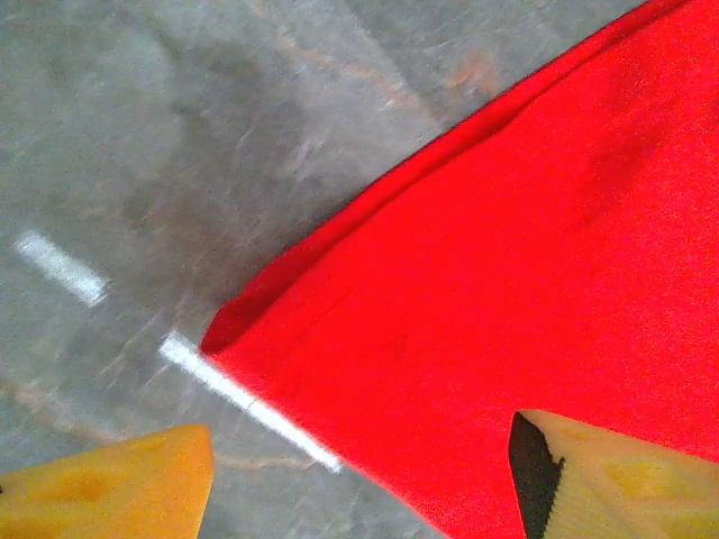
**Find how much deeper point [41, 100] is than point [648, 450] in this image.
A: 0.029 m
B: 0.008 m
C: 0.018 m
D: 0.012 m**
A: 0.029 m

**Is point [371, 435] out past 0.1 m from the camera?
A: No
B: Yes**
B: Yes

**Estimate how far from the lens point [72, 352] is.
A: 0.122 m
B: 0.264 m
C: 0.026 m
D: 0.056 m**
A: 0.122 m

